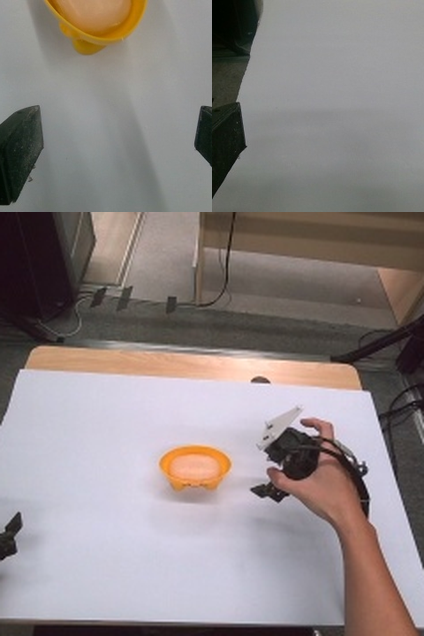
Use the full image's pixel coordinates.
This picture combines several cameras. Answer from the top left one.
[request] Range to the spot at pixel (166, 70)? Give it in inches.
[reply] around 6.8 inches
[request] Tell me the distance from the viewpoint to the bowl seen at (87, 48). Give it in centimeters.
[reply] around 16.1 centimeters
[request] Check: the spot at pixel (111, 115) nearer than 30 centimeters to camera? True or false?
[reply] true
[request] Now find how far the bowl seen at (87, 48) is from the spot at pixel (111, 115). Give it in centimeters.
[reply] around 6.0 centimeters
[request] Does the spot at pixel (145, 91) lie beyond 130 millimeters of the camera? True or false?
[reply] true
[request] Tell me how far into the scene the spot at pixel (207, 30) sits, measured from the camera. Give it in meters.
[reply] around 0.179 meters
